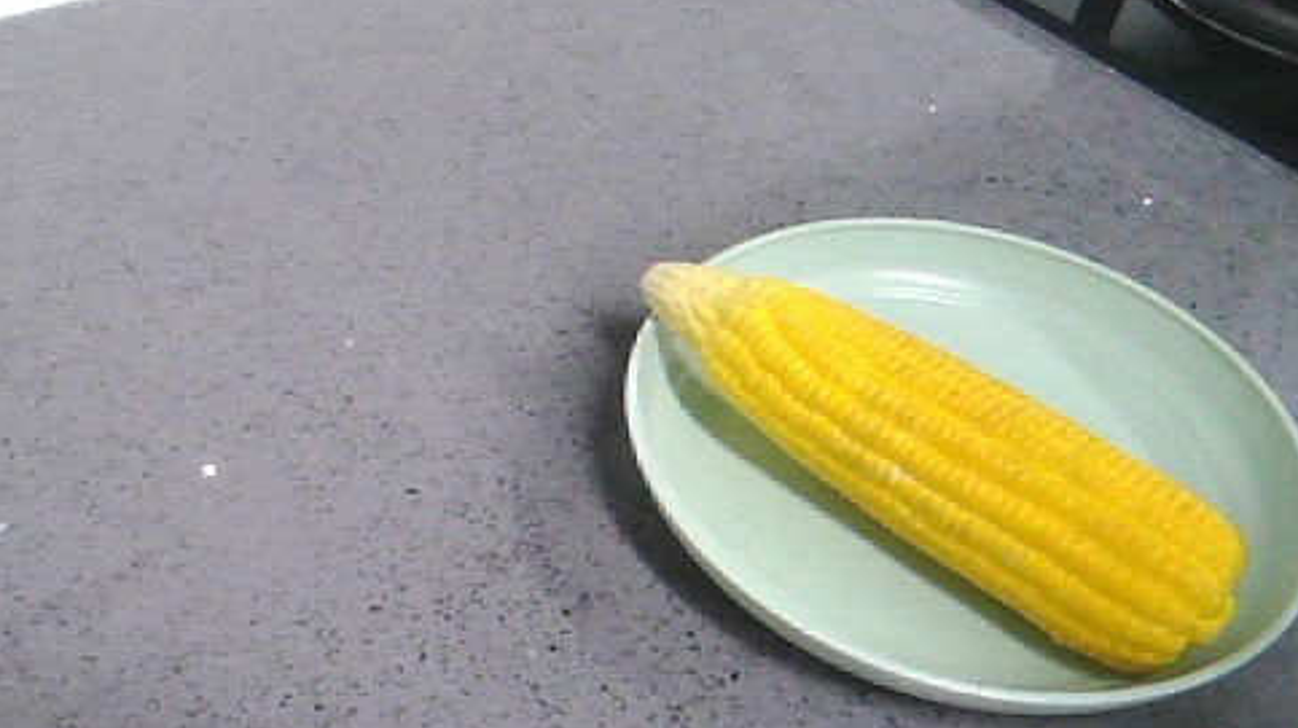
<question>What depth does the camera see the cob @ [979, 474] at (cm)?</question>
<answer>34.5 cm.</answer>
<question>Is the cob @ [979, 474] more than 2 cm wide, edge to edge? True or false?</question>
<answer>True.</answer>
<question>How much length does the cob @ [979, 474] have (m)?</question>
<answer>0.181 m.</answer>
